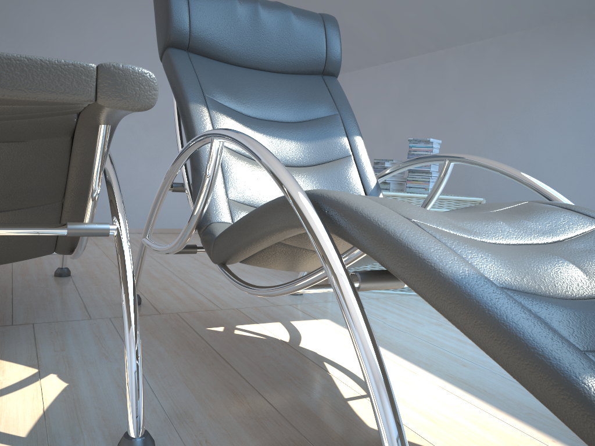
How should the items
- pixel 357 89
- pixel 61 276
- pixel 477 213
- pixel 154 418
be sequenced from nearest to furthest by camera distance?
pixel 477 213
pixel 154 418
pixel 61 276
pixel 357 89

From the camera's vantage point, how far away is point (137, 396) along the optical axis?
102cm

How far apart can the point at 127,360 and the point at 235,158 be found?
77 centimetres

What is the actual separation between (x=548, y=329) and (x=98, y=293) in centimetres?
201

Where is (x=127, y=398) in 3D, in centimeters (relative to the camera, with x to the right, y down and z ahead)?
(-34, 35, 102)

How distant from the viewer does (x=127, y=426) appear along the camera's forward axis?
102 centimetres

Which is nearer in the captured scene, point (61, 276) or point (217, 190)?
point (217, 190)

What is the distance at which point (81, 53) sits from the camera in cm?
383

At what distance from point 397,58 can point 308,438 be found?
347 centimetres

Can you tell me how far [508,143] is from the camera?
314cm

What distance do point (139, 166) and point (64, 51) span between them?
983 mm

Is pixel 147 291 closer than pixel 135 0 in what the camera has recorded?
Yes

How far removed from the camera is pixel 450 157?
1.59 meters

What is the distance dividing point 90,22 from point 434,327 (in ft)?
10.9

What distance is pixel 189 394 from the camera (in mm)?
1309

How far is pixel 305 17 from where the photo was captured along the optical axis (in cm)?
206

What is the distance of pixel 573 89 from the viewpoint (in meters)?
2.78

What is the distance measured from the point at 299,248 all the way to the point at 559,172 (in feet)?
7.14

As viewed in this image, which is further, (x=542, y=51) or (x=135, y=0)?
(x=135, y=0)

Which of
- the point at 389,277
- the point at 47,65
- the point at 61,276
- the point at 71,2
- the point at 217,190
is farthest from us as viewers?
the point at 71,2

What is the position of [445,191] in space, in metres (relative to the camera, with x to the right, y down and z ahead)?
(1.03, -0.22, 3.58)

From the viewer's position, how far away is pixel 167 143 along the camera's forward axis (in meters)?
4.21

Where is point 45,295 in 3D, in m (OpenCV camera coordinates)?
(-1.04, 0.30, 2.13)
